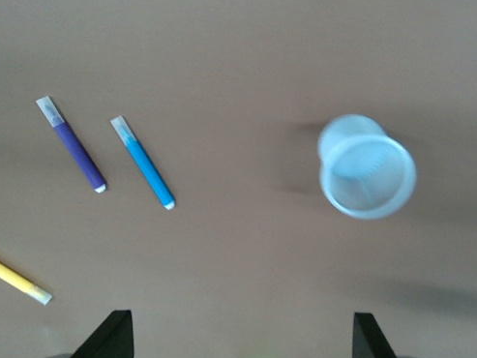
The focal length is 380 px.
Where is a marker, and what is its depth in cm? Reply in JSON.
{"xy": [44, 104], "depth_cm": 44.6}
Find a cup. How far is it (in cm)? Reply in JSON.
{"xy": [368, 173], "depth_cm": 45.8}
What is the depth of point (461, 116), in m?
0.434
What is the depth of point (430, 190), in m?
0.474
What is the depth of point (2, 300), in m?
0.583
